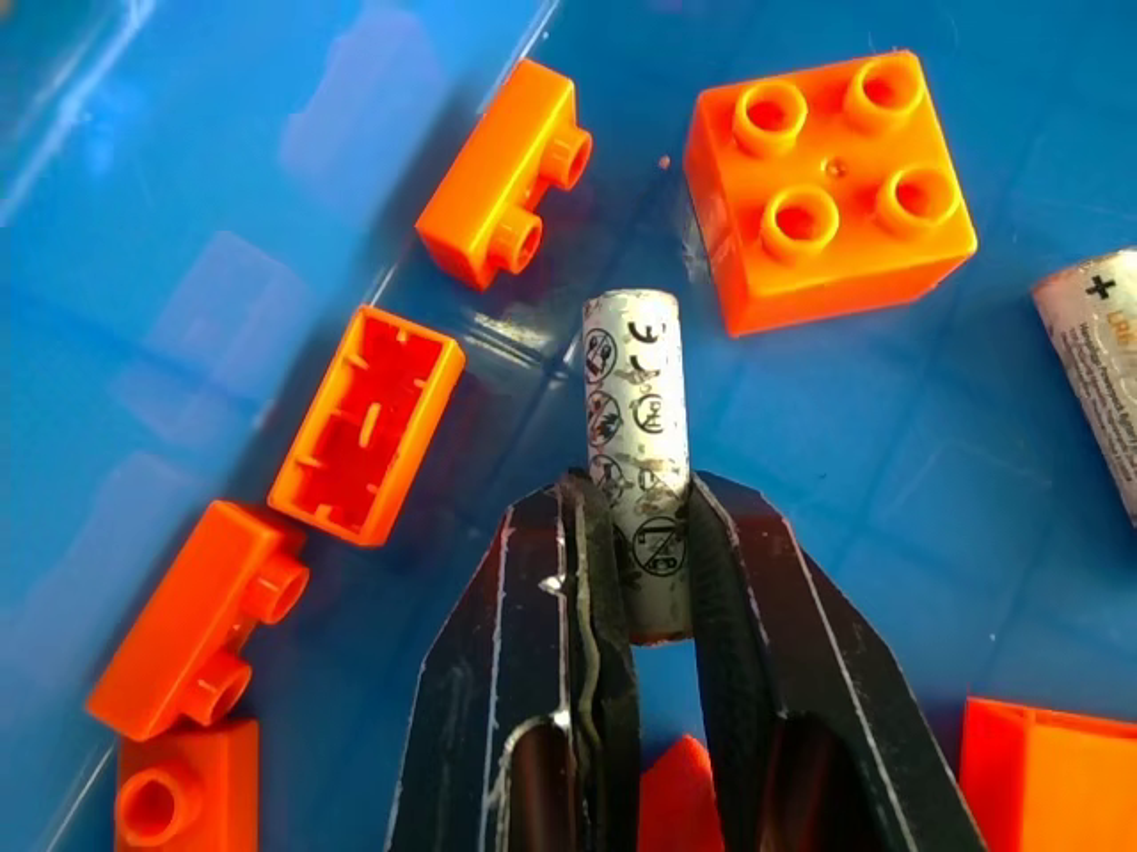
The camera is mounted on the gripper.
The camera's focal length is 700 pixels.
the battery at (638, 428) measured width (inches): 0.5
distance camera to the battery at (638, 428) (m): 0.094
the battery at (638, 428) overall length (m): 0.047
